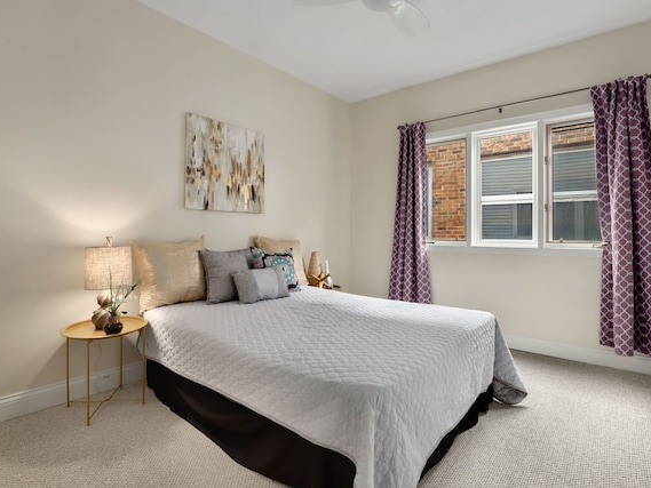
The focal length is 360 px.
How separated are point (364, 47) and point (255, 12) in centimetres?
102

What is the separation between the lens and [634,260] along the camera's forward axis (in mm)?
2817

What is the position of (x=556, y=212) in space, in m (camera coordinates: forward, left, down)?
(3.36, -2.16, -0.30)

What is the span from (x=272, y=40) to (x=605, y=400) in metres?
3.77

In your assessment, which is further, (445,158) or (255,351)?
(445,158)

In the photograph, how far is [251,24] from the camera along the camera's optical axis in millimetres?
2952

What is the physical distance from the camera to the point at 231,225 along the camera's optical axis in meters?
3.36

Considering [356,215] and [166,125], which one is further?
[356,215]

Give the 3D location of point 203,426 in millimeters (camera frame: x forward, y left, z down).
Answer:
(2026, 680, 1017)

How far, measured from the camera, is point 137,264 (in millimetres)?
2623

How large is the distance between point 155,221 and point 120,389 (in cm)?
124

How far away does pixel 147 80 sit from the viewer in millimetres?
2750

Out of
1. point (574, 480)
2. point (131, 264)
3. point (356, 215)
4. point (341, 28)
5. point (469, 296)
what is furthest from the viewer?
point (356, 215)

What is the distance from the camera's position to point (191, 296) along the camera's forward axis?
8.88ft

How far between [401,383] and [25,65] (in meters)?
2.77

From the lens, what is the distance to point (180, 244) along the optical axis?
2.81 meters

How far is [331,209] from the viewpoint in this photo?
4460 millimetres

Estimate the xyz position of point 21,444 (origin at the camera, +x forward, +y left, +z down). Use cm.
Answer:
(193, 160, 105)

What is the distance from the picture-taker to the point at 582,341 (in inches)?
124

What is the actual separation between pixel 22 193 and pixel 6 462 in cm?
145

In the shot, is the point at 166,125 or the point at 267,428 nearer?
the point at 267,428

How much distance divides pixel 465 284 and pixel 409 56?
234 centimetres

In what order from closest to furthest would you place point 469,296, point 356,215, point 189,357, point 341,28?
point 189,357, point 341,28, point 469,296, point 356,215
